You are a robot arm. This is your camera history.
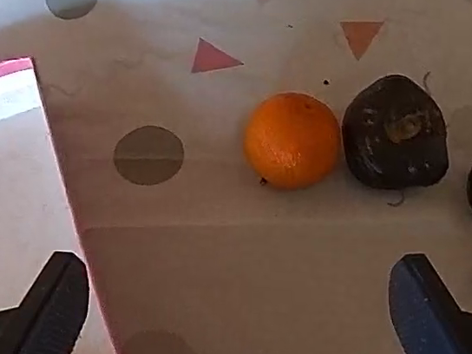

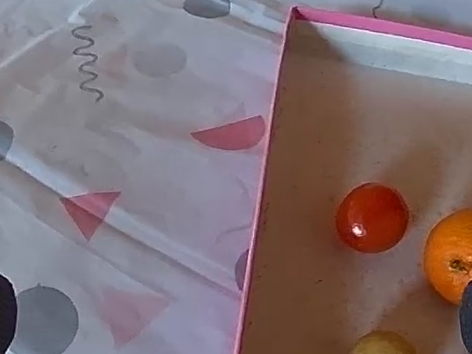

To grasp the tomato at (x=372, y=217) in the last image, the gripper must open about 3.1 cm.
